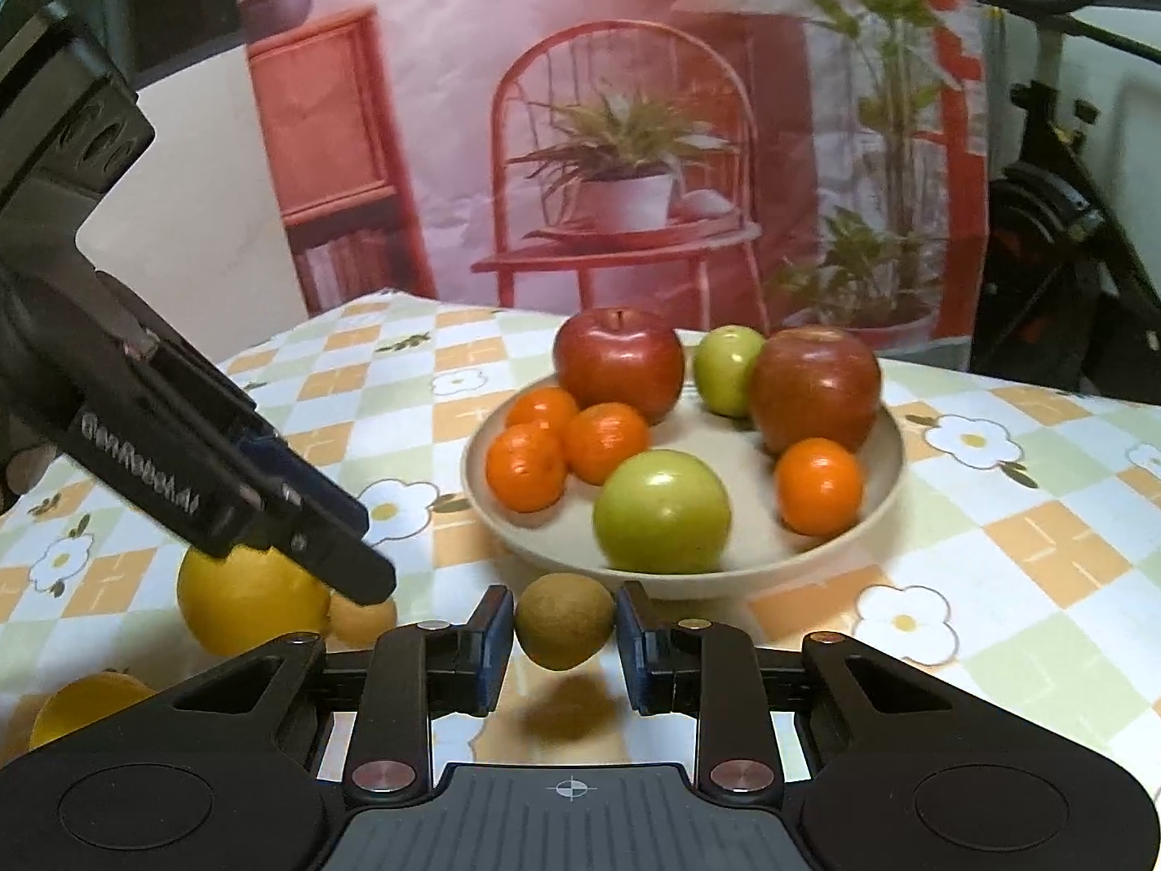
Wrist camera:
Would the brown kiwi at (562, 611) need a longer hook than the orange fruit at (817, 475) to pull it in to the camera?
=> no
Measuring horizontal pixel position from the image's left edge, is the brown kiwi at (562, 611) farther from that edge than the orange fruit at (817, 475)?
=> no
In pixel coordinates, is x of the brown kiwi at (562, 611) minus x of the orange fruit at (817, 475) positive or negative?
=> negative
